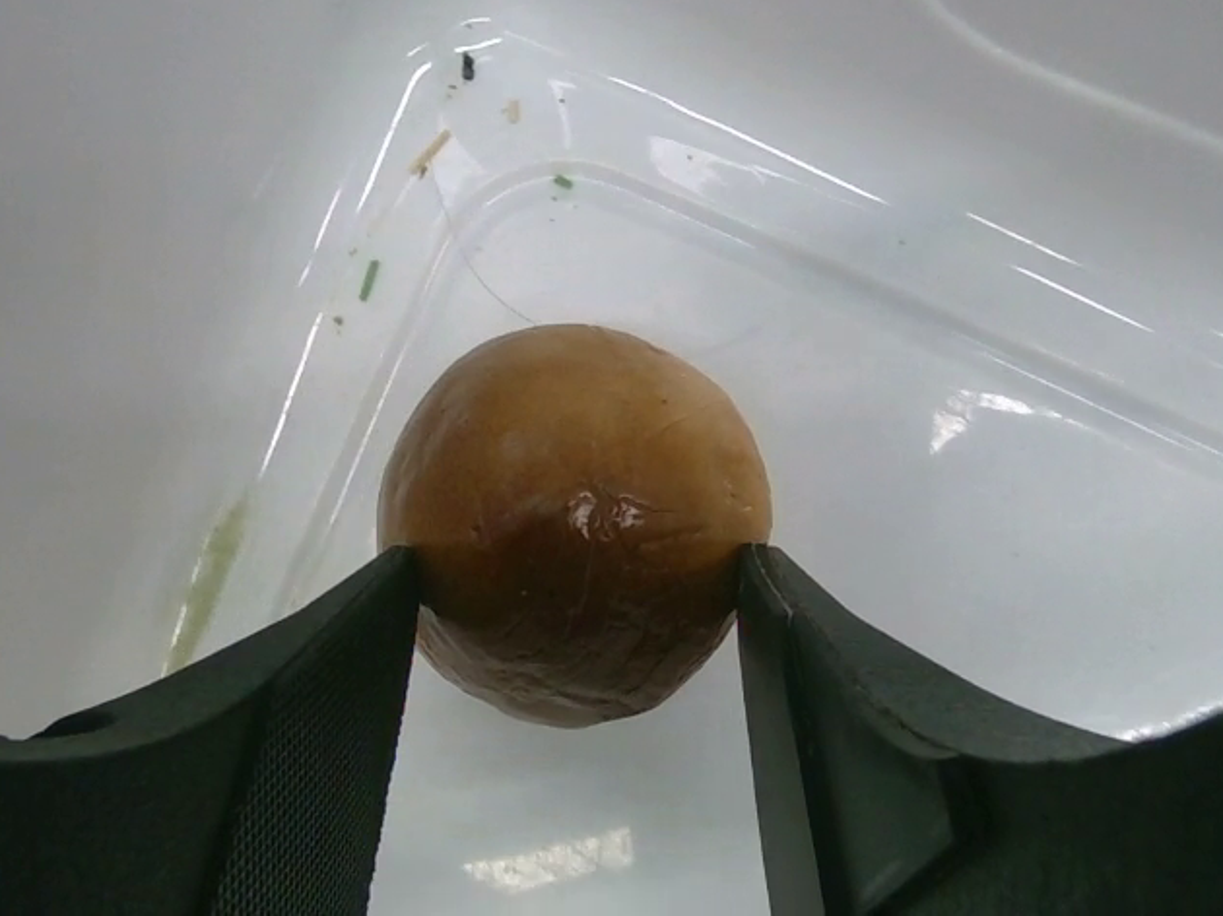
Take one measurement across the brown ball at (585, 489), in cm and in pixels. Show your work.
True size ≈ 6.8 cm
Endpoints: (481, 698), (657, 347)
Apparent size = √((657 - 481)² + (698 - 347)²) = 393 px
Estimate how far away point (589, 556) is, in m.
0.130
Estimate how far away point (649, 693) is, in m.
0.142
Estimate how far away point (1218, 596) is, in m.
0.171
